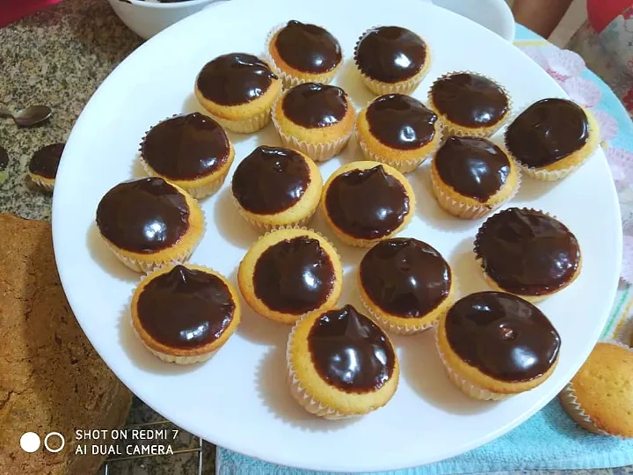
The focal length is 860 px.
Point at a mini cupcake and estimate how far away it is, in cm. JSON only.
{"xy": [497, 345], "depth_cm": 35.1}
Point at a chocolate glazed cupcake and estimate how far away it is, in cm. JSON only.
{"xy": [527, 253], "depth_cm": 37.7}
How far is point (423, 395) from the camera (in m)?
0.361
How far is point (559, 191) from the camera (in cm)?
41.5
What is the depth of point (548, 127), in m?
0.410
